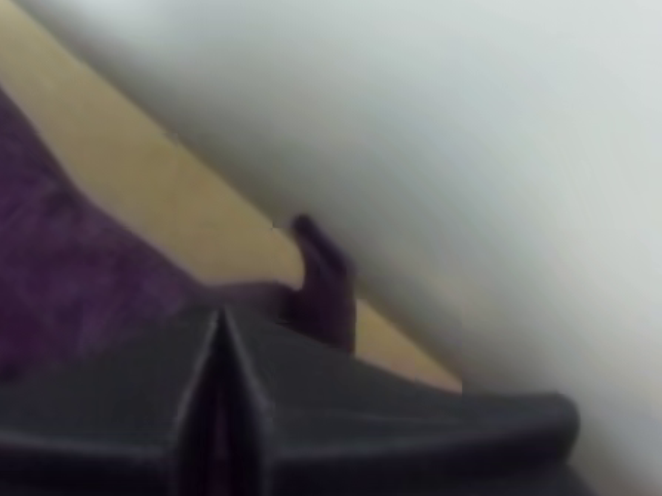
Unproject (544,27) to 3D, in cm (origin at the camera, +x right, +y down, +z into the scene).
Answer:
(13.2, -12.3, 26.3)

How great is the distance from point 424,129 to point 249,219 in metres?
0.139

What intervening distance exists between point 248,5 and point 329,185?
15.6 cm

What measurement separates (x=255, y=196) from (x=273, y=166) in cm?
4.1

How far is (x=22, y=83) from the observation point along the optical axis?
0.871 feet

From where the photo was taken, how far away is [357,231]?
1.390 feet

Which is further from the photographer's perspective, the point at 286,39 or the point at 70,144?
the point at 286,39

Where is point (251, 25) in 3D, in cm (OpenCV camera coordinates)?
(-5.6, -16.7, 35.5)

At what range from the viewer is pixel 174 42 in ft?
1.294

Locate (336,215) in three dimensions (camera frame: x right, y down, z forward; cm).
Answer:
(0.5, -2.7, 42.4)

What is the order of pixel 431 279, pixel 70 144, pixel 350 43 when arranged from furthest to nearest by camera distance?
1. pixel 431 279
2. pixel 350 43
3. pixel 70 144

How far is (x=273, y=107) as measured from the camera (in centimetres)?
39.0

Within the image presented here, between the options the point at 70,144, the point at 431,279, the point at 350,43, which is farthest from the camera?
the point at 431,279

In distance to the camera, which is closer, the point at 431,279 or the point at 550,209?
the point at 550,209

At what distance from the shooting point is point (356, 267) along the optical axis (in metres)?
0.446

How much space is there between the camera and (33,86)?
0.268 meters

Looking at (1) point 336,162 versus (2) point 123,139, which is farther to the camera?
(1) point 336,162

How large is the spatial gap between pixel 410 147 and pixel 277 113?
11.1cm

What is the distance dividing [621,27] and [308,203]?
0.929 ft

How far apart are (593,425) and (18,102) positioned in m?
0.537

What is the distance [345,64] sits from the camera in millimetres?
340

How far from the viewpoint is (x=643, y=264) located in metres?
0.316

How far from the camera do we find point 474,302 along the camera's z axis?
0.407 meters
